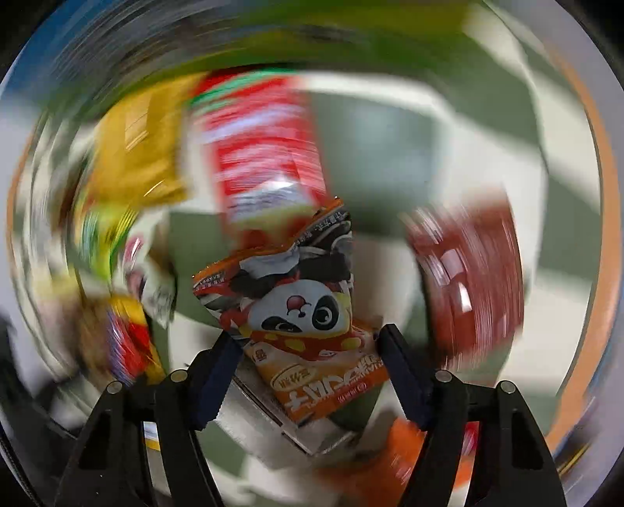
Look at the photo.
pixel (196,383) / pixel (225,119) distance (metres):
0.149
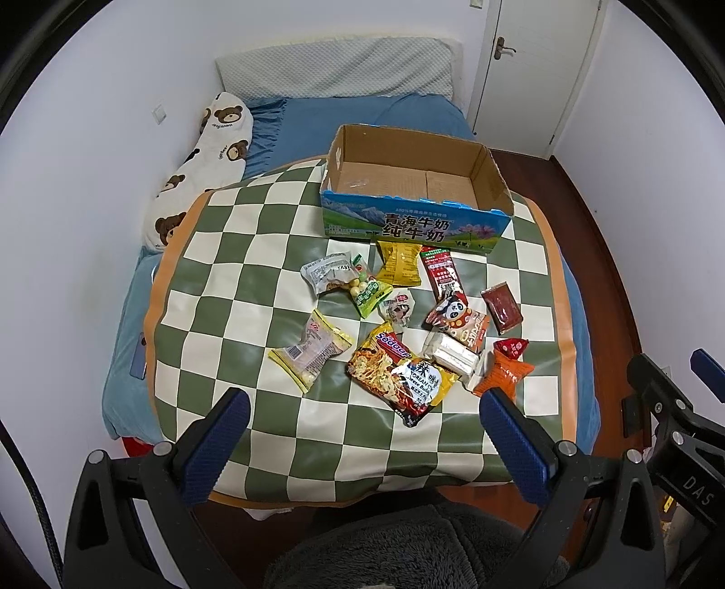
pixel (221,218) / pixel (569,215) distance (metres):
2.190
